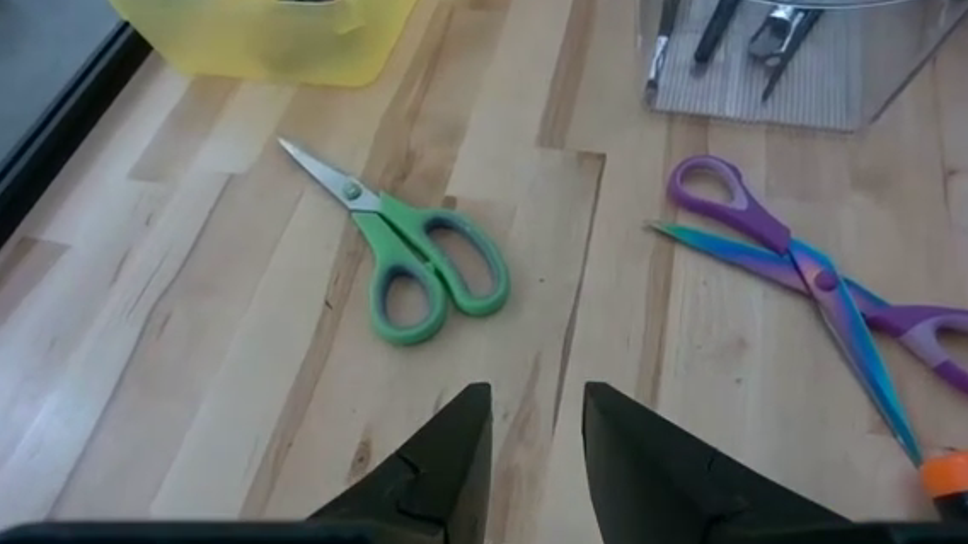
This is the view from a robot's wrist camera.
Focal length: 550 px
how far do the fingers have to go forward to get to the green scissors at (x=425, y=253)
[cm]
18.8 cm ahead.
Tell me the sideways offset of the green scissors at (x=425, y=253) relative to the end effector. [cm]
About 4.4 cm left, I think.
